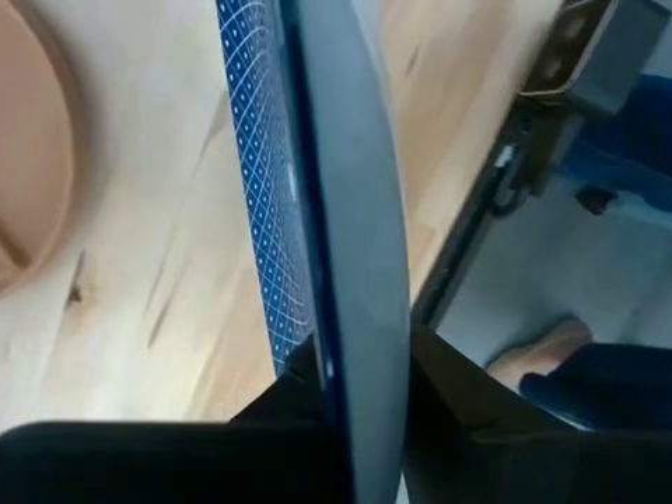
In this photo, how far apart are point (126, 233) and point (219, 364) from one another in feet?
0.308

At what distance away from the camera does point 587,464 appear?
0.036m

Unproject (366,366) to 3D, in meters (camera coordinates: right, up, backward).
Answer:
(0.004, -0.016, -0.065)

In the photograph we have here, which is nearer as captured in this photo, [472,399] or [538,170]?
[472,399]

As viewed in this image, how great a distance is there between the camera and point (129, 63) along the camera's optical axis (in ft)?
0.751

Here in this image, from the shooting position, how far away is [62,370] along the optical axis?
262 mm

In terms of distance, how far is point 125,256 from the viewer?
9.87 inches

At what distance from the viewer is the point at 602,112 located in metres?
0.186

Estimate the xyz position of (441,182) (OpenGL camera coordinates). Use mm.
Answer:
(58, 38, -254)

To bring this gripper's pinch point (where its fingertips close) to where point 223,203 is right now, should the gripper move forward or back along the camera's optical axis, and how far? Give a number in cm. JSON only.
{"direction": "forward", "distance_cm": 13.8}

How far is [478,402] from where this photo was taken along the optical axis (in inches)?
2.53

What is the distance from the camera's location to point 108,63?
0.228 m

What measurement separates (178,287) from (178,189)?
5.6 centimetres

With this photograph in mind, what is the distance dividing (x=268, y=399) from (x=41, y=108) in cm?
24.2

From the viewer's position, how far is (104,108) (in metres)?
0.232

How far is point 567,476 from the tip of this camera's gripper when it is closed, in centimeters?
7.3

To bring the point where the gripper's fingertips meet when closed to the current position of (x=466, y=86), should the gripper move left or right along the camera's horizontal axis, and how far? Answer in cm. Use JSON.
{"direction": "right", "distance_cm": 6.5}

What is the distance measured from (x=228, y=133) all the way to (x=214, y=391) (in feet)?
0.503

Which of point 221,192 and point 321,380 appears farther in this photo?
point 221,192

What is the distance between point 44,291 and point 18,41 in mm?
134

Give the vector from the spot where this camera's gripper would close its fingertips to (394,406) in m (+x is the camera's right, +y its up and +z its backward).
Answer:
(0.005, -0.003, 0.040)

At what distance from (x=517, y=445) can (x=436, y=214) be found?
21.8 cm

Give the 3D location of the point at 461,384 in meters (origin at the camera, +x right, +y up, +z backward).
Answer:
(0.019, -0.020, -0.070)

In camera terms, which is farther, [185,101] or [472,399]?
[185,101]

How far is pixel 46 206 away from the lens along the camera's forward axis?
24.1 cm
